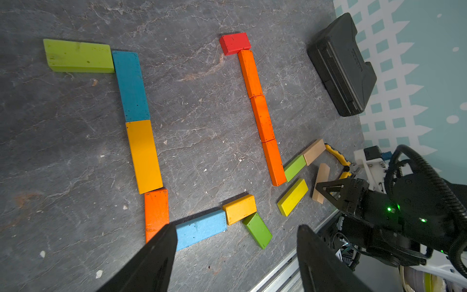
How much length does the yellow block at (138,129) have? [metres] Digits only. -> 0.089
